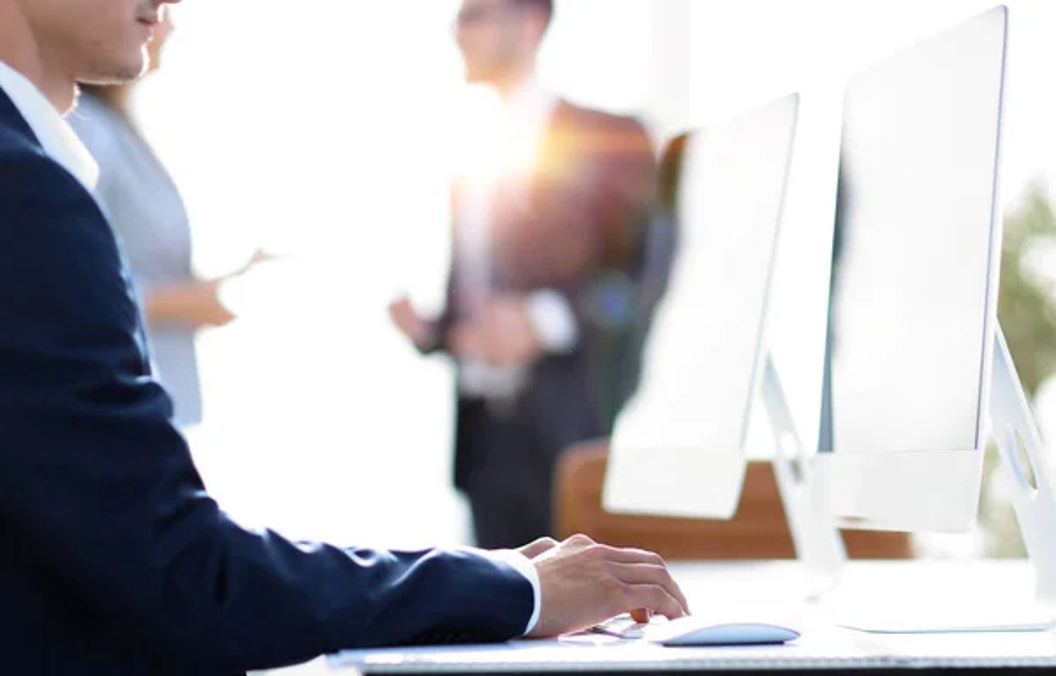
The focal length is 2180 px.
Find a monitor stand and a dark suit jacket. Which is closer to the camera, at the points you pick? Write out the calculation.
Monitor stand: pixel (801, 493), depth ≈ 264.9 cm
Dark suit jacket: pixel (579, 266), depth ≈ 401.4 cm
Depths: 264.9 < 401.4
Answer: monitor stand
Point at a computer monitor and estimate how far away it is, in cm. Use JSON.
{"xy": [706, 321], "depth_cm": 264.1}
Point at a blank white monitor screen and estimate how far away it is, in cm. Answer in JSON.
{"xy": [916, 247], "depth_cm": 230.7}
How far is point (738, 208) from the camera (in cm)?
262.2
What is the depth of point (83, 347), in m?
1.86
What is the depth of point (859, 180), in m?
2.47
